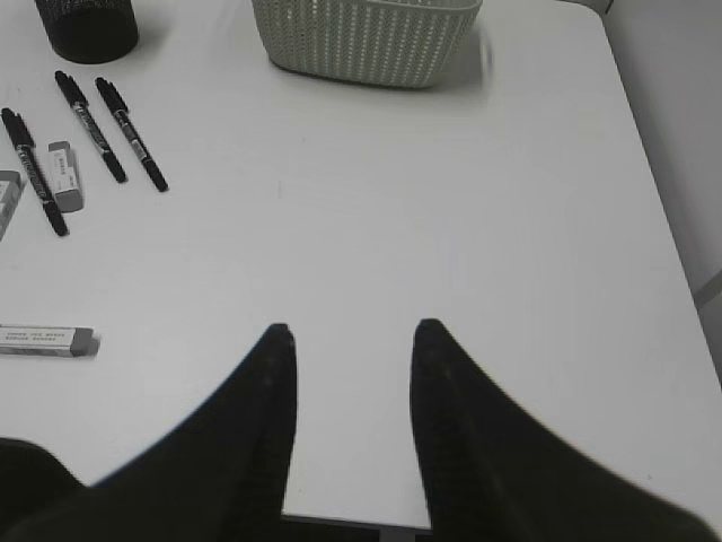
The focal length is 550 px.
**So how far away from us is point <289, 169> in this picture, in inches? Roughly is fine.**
17

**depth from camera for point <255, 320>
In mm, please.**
356

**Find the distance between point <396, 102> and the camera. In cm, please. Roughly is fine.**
50

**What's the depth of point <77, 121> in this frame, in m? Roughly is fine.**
0.44

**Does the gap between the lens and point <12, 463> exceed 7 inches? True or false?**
true

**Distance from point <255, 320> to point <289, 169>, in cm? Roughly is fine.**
13

